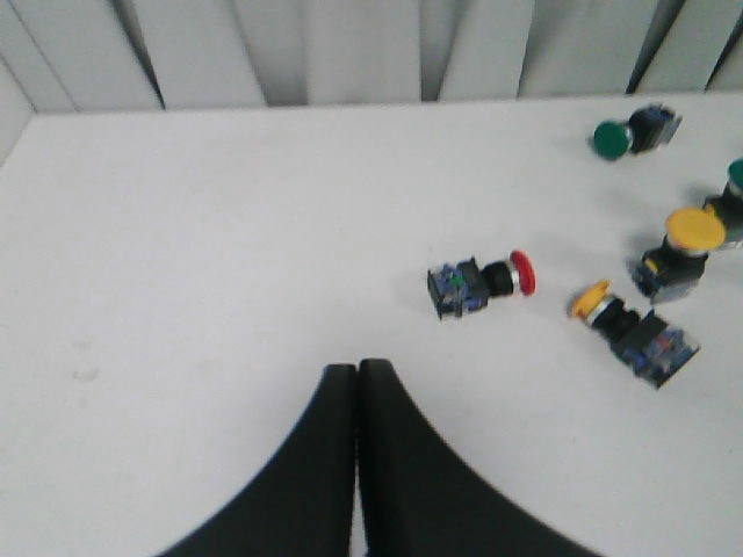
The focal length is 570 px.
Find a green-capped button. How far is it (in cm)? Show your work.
Location: (612, 136)
Endpoints: (612, 121), (612, 159)
Span in pixels = 159 − 121 = 38 px
Physical span ≈ 3.5 cm
Depth = focal length × physical span / span in pixels = 570 × 3.5 / 38 = 52.5 cm
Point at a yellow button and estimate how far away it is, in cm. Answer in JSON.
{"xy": [698, 231], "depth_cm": 38.1}
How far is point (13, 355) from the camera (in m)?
0.41
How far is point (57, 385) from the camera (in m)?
0.39
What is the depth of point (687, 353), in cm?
37.2
